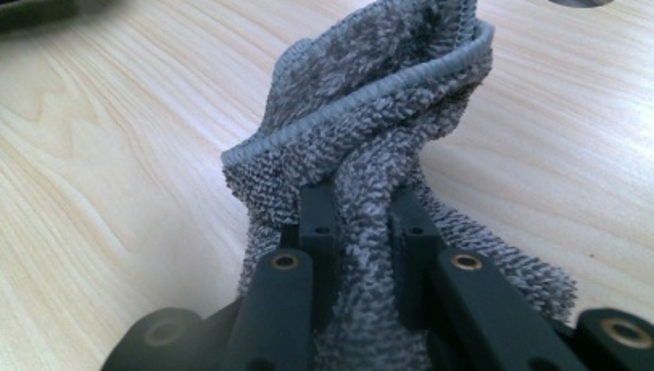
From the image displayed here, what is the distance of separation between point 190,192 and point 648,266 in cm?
18.5

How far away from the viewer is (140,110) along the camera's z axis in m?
0.190

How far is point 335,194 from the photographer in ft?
0.307

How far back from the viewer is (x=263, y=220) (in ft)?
0.348

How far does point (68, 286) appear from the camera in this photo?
0.142m

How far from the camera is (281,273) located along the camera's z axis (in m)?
0.068

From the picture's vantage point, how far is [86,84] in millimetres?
204

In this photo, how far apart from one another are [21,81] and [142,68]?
7.7 centimetres

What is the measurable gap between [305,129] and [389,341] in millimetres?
56

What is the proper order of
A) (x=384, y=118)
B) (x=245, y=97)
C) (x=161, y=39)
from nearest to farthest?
1. (x=384, y=118)
2. (x=245, y=97)
3. (x=161, y=39)

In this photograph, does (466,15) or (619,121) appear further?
(619,121)

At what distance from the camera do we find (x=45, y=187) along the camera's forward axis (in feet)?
0.552

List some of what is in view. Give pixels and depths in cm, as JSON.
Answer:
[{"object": "bunched grey cloth", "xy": [369, 144], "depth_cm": 9.4}]

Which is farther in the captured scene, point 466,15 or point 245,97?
point 245,97

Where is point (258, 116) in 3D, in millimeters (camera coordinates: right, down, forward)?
(-35, -35, 181)

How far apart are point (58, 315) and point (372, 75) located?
150 mm

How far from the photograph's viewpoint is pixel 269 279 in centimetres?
6.5

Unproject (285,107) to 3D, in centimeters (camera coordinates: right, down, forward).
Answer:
(-1.2, -2.3, 10.3)
